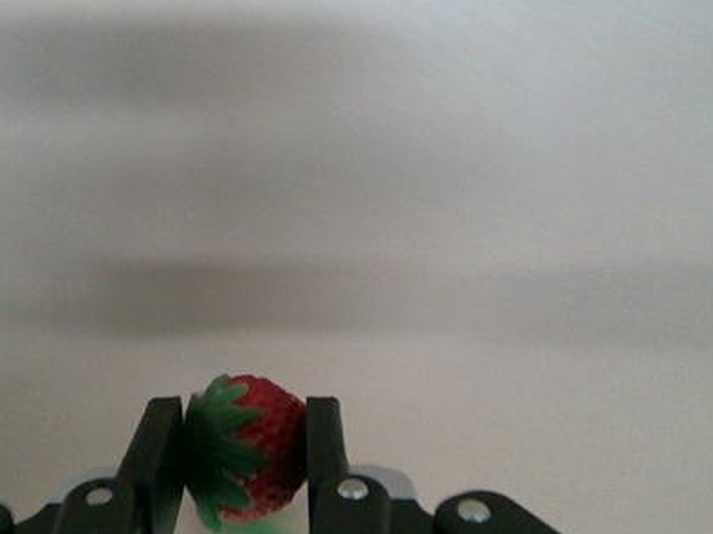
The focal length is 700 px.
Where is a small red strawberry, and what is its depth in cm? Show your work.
Pixel: (242, 423)
Edge pixels: (243, 375), (247, 519)
Size in pixels = √((247 − 243)² + (519 − 375)²) = 144 px
Real size ≈ 3.0 cm
Depth = focal length × real size ÷ size in pixels = 700 × 3.0 ÷ 144 = 14.6 cm
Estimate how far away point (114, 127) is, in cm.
24.9
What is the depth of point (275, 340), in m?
0.266
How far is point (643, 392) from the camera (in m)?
0.266
